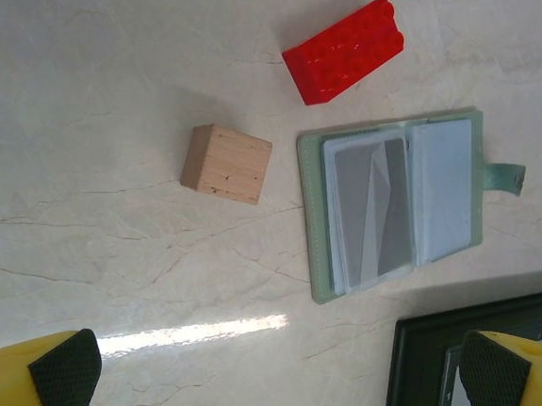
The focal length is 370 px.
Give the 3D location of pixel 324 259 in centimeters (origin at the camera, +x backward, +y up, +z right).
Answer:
(-22.1, -3.4, 3.2)

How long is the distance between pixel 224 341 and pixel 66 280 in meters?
0.089

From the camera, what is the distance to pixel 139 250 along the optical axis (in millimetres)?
179

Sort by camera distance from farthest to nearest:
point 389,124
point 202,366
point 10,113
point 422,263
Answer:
point 422,263 → point 389,124 → point 202,366 → point 10,113

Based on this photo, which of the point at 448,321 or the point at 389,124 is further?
the point at 448,321

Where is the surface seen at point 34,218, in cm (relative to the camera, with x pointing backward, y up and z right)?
(-15.7, -0.6, -10.1)

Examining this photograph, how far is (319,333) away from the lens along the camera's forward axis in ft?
0.776

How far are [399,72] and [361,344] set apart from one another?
0.185m

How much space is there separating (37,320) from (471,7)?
325mm

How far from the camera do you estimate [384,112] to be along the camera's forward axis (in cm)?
23.6

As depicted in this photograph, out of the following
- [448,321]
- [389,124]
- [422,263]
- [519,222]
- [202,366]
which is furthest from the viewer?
[519,222]

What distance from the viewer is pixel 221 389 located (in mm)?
210

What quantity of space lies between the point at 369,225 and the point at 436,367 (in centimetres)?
10.9

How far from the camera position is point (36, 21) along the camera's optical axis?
14.9 centimetres

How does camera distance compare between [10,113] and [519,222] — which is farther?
[519,222]

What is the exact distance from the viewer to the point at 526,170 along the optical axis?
12.55 inches

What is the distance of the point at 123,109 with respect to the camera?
168 mm

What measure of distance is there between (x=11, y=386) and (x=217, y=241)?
134 mm

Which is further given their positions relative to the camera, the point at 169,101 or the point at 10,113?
the point at 169,101

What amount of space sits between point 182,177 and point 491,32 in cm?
25.4

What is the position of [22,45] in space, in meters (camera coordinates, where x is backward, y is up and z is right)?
(-0.148, 0.062, -0.098)

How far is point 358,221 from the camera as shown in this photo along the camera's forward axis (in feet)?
0.745

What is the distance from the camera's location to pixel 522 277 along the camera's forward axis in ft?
1.115
